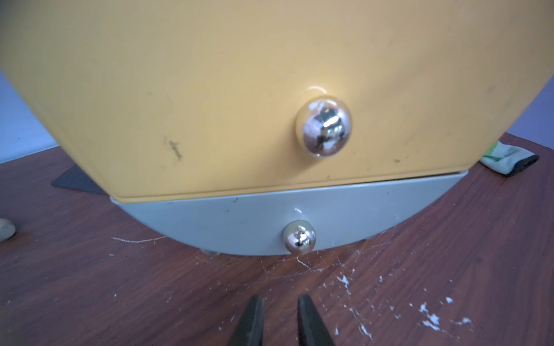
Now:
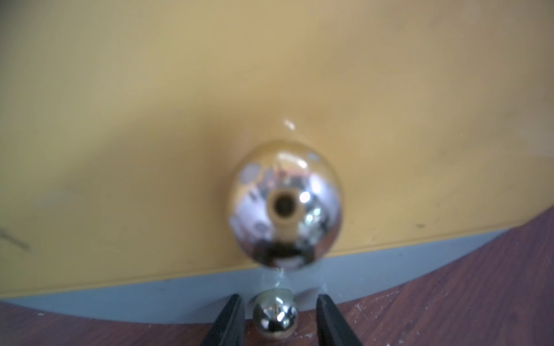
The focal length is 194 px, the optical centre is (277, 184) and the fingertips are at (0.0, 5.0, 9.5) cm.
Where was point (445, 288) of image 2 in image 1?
[427, 240]
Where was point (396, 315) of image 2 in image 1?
[387, 257]
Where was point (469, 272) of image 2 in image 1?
[448, 229]
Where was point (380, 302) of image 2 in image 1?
[375, 249]
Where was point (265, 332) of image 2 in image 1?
[293, 245]
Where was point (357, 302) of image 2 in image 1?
[357, 248]
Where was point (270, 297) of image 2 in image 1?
[296, 225]
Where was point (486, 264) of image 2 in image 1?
[461, 224]
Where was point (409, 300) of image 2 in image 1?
[398, 247]
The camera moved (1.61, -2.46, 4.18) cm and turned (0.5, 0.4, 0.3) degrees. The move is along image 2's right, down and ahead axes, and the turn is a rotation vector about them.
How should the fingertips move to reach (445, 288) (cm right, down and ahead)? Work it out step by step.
In image 1: (427, 240)
Lens distortion: small
With the camera's turn undone = (427, 240) rotated by (-0.5, -0.4, -0.3) degrees = (426, 241)
Shift in y = 241 - 288 = -47 px
Pixels from centre = 241 - 184 = 57 px
Depth = (focal length * move down - pixels from centre * move ahead) / shift = (194 * (-2.46) - 57 * 4.18) / (-47) = (-477.24 - 238.26) / (-47) = -715.5 / (-47) = 15.2 cm
Right of the camera ~ 13.2 cm
Down from the camera ~ 7.6 cm
Offset = (right, down, depth) - fingertips = (13.2, 7.6, 15.2) - (0.0, 5.0, 9.5) = (13.2, 2.6, 5.7) cm
Between the fingers? no
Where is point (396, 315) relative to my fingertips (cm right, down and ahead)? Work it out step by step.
In image 1: (387, 257)
Lens distortion: small
With the camera's turn undone = (387, 257) rotated by (-0.5, -0.4, -0.3) degrees = (386, 258)
Shift in y = 258 - 315 = -57 px
Pixels from centre = 258 - 184 = 74 px
Depth = (focal length * move down - pixels from centre * move ahead) / shift = (194 * (-2.46) - 74 * 4.18) / (-57) = (-477.24 - 309.32) / (-57) = -786.56 / (-57) = 13.8 cm
Right of the camera ~ 8.5 cm
Down from the camera ~ 8.7 cm
Offset = (right, down, depth) - fingertips = (8.5, 8.7, 13.8) - (0.0, 5.0, 9.5) = (8.5, 3.7, 4.3) cm
Between the fingers? no
